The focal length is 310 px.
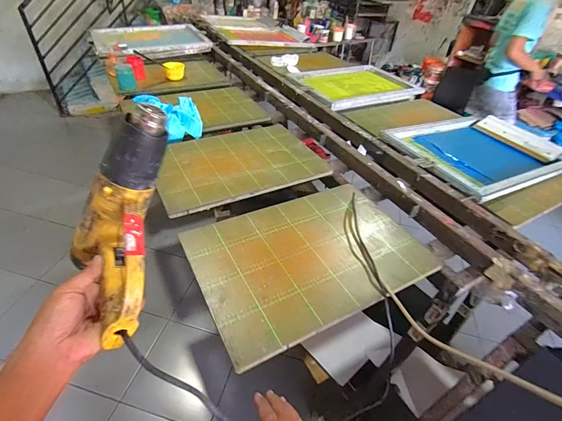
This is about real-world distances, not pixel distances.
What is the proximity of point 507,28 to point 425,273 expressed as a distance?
2118 mm

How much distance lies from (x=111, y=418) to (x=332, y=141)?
1.422 metres

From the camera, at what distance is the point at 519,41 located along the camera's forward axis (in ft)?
6.584

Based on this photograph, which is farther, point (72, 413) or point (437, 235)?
point (72, 413)

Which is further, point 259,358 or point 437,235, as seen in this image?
point 437,235

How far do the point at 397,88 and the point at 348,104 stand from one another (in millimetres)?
410

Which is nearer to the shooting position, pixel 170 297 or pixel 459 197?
pixel 459 197

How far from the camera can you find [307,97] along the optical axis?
5.062ft

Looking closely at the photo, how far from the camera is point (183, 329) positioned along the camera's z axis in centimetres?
157.5

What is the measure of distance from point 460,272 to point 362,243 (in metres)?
0.292

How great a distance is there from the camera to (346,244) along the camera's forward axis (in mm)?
846

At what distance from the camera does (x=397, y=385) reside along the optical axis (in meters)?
1.164

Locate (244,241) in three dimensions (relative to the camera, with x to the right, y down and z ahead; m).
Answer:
(-0.097, 0.083, 0.832)

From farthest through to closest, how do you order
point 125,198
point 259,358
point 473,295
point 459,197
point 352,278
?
point 473,295 → point 459,197 → point 352,278 → point 259,358 → point 125,198

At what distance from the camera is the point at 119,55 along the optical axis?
1684 mm

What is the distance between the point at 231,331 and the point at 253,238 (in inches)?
10.43

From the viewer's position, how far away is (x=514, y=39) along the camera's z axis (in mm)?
2022

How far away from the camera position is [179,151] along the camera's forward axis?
110.7 centimetres

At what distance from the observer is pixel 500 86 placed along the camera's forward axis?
224.0cm

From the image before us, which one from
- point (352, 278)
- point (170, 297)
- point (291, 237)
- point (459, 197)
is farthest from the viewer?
point (170, 297)

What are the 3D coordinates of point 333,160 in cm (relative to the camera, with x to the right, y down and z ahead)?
(20.2, -19.3, 121.1)

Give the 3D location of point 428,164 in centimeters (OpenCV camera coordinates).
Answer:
(51.6, -16.1, 109.8)

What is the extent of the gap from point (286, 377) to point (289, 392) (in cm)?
6.1
